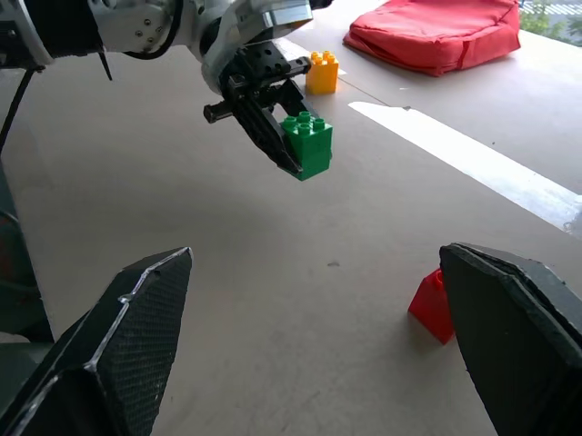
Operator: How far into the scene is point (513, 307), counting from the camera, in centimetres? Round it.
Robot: 7 cm.
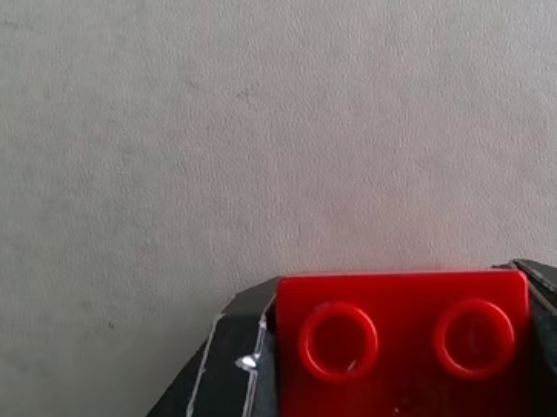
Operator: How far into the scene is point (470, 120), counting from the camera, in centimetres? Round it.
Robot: 11 cm.
